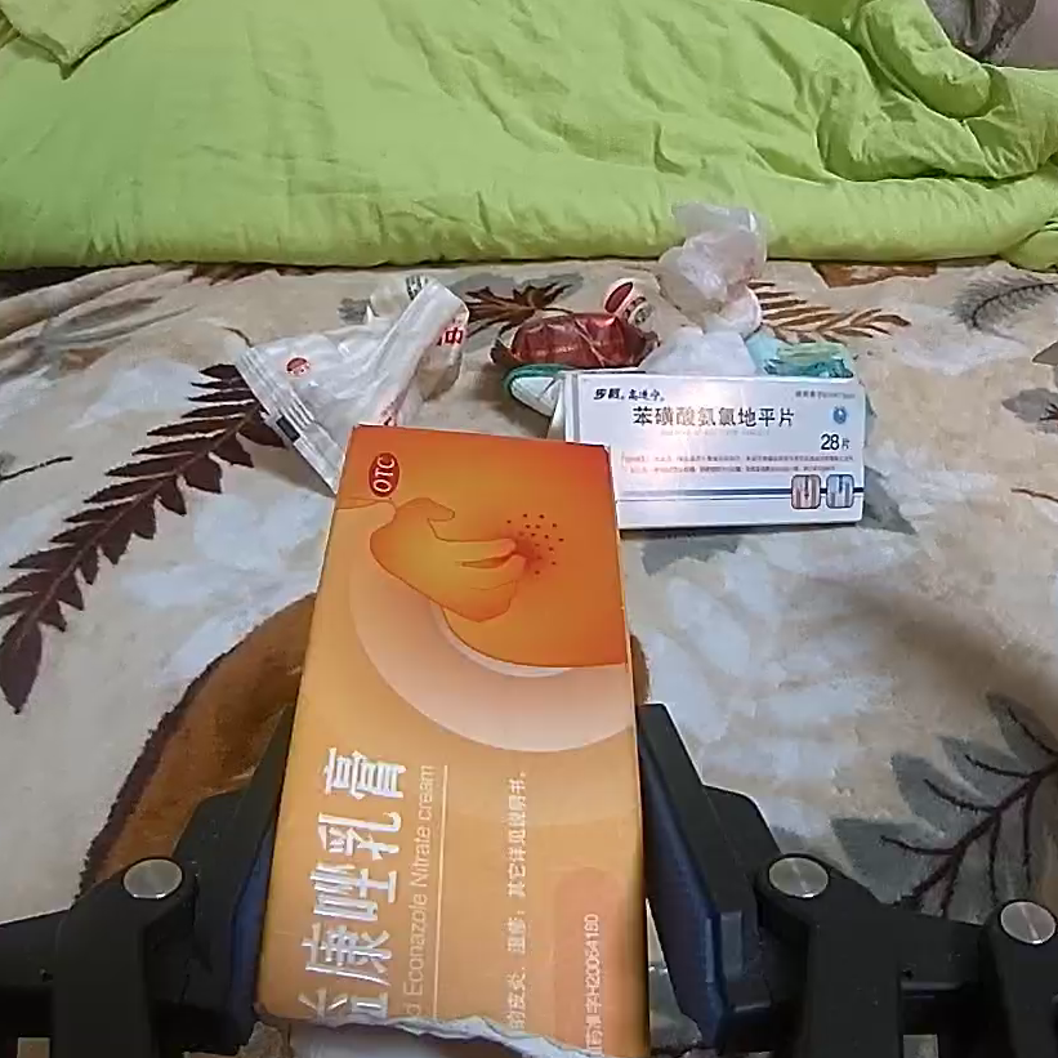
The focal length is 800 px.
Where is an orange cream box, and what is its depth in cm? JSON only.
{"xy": [468, 731], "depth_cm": 10.1}
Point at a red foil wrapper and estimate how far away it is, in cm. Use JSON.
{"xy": [576, 339], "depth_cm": 33.6}
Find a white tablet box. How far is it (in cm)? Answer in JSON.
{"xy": [719, 451], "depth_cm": 25.5}
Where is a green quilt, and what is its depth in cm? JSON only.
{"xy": [431, 76], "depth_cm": 54.7}
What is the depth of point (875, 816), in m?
0.160
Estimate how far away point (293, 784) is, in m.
0.092
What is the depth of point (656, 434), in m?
0.254
